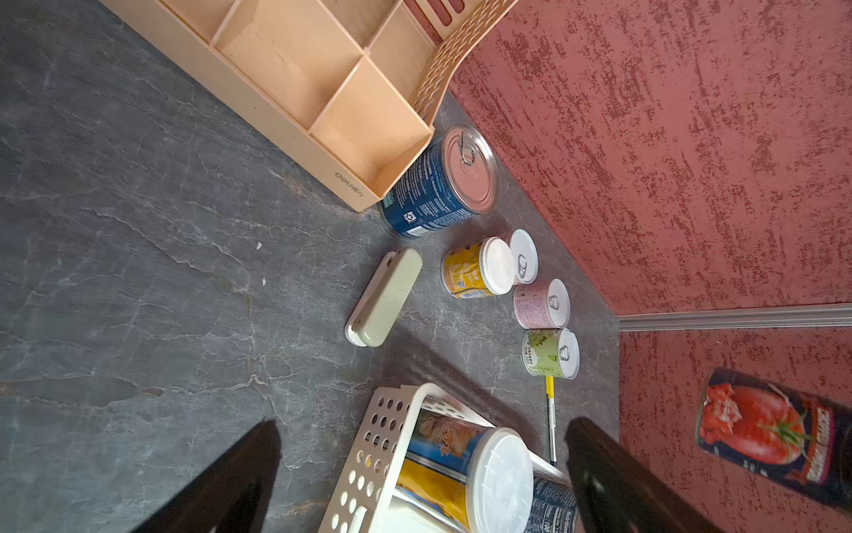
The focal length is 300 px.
Question: Would the gripper still be short of the green can at <549, 352> after advancing 8.5 inches in the direction it points? Answer yes or no.
Answer: yes

Question: need to line the fingers up with the green can at <549, 352>, which way, left or right? Reply in plain English.
Answer: For the green can at <549, 352>, it's right.

